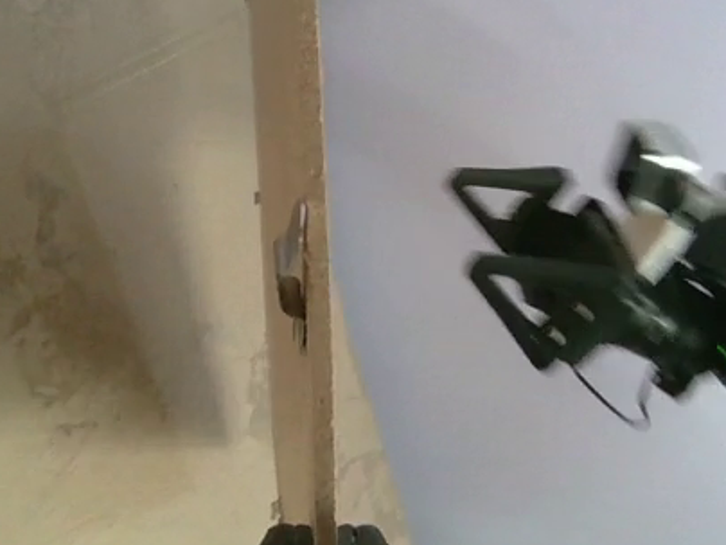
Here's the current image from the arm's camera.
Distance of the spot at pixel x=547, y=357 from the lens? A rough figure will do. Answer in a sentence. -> Looking through the camera, the spot at pixel x=547, y=357 is about 40 cm away.
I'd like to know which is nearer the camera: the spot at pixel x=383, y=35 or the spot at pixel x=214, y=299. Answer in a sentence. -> Of the spot at pixel x=383, y=35 and the spot at pixel x=214, y=299, the camera is closer to the spot at pixel x=214, y=299.
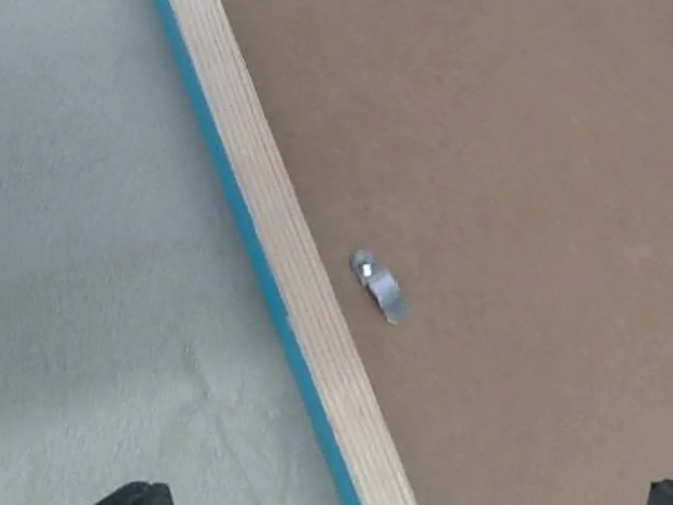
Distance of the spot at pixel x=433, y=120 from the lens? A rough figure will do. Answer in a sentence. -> Looking through the camera, the spot at pixel x=433, y=120 is about 24 cm away.
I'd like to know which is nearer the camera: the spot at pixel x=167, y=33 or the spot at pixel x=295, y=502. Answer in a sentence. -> Of the spot at pixel x=167, y=33 and the spot at pixel x=295, y=502, the camera is closer to the spot at pixel x=295, y=502.
